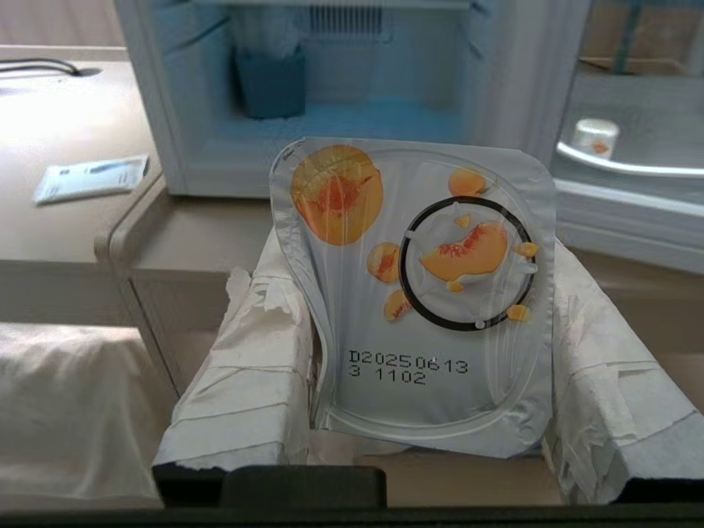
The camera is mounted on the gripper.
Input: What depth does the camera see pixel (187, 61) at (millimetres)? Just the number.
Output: 518
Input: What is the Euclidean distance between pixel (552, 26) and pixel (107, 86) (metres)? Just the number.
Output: 0.830
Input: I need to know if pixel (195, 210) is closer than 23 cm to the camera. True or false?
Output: false
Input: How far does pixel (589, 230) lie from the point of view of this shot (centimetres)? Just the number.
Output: 44.7
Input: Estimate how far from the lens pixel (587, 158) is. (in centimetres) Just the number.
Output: 53.8
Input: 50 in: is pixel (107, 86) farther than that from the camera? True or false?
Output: false
